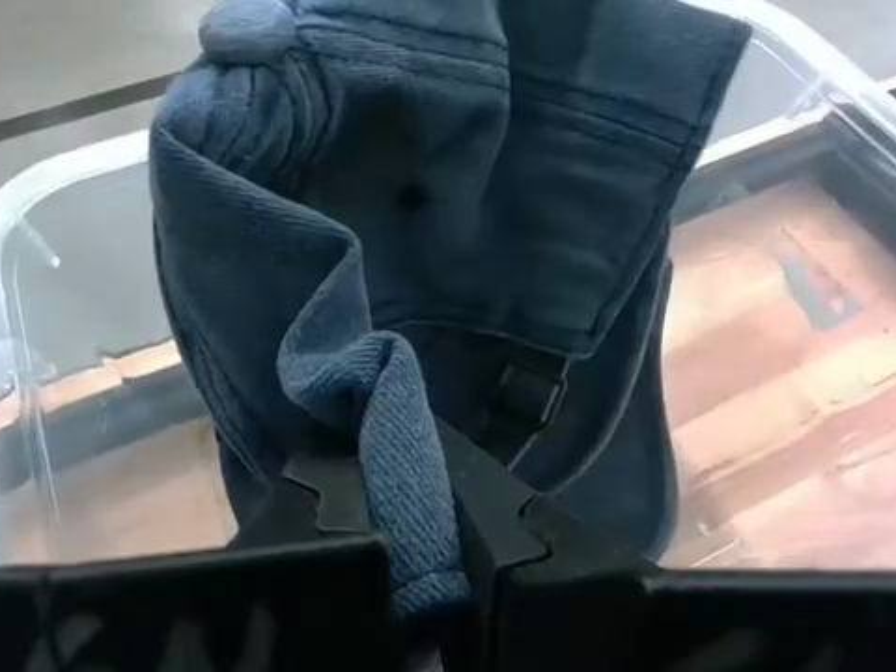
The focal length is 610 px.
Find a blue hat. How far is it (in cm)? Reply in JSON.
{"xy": [424, 155], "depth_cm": 14.9}
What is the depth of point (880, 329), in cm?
31.2
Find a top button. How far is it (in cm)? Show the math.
Location: (245, 30)
Edge pixels: (200, 32), (295, 32)
Span in pixels = 295 − 200 = 95 px
Physical span ≈ 2.1 cm
Depth = focal length × physical span ÷ span in pixels = 610 × 2.1 ÷ 95 = 13.5 cm
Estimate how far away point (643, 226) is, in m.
0.162
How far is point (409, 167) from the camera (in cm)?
14.9
